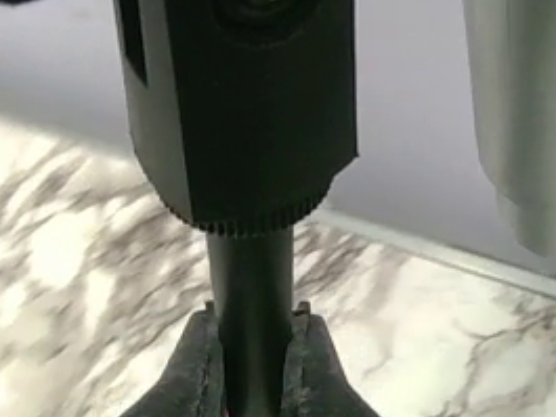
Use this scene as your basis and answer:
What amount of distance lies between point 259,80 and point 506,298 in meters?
0.374

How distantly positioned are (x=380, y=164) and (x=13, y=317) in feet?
0.727

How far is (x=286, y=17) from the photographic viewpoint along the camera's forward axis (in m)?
0.078

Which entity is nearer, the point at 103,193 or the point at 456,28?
the point at 456,28

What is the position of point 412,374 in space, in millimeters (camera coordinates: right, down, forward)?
(68, 83, 411)

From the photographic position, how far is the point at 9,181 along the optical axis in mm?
518

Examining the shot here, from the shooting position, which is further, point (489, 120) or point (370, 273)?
point (370, 273)

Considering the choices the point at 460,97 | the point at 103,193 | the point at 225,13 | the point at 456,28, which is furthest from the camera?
the point at 103,193

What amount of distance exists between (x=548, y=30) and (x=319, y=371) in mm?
54

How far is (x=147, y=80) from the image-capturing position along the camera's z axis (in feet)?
0.275

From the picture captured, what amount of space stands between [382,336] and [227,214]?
1.130ft

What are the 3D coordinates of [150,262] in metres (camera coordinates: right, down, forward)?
(-0.072, 0.031, 0.470)

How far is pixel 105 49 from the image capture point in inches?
19.77

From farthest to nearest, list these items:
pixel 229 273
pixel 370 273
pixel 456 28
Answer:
1. pixel 370 273
2. pixel 456 28
3. pixel 229 273

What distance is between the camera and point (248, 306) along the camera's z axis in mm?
115

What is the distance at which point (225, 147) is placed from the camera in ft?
0.282

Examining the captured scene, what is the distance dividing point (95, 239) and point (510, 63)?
1.310ft

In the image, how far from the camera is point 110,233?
48.5cm

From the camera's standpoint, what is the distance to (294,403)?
0.101 meters

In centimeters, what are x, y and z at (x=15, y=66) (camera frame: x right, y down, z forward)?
(-17.6, -9.6, 55.9)

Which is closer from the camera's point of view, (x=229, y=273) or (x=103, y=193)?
(x=229, y=273)

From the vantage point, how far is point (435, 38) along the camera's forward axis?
0.385 meters
